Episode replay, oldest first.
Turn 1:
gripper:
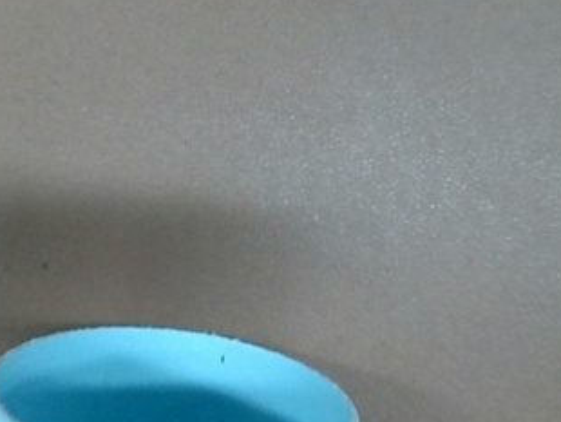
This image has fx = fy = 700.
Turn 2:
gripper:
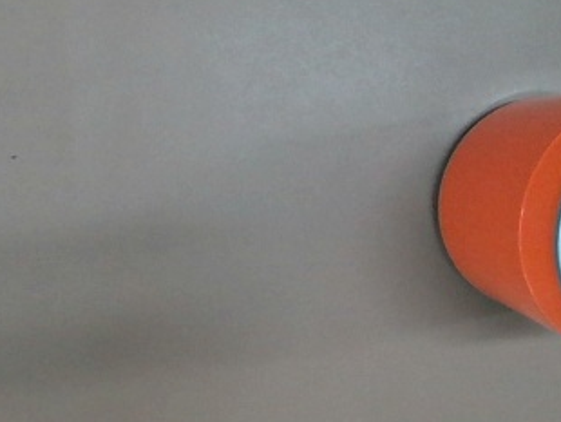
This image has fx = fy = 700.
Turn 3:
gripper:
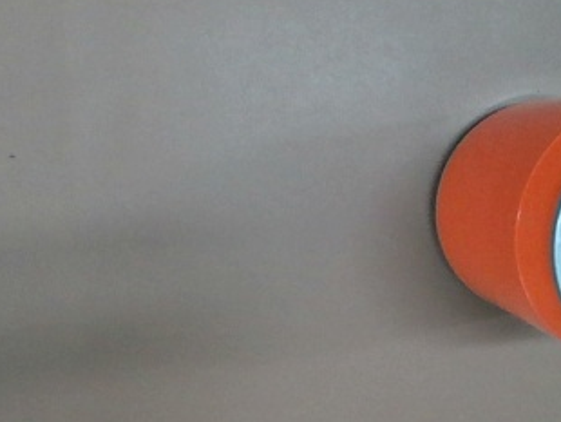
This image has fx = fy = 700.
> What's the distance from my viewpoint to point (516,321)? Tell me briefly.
Close to 25.6 inches.
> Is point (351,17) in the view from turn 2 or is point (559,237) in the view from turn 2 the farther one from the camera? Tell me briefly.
Point (351,17) in the view from turn 2.
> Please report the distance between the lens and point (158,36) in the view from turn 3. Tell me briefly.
Approximately 23.3 inches.
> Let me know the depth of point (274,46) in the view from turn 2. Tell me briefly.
Roughly 23.7 inches.
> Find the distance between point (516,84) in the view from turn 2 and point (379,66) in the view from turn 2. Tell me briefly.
About 4.7 inches apart.
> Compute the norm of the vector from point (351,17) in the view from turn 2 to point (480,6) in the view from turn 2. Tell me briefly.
That's roughly 4.3 inches.
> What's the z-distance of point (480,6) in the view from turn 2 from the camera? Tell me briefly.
It's 24.2 inches away.
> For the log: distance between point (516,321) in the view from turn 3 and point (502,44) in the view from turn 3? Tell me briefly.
9.6 inches or so.
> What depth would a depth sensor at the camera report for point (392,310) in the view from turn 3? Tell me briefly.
Point (392,310) in the view from turn 3 sits about 25.2 inches away.
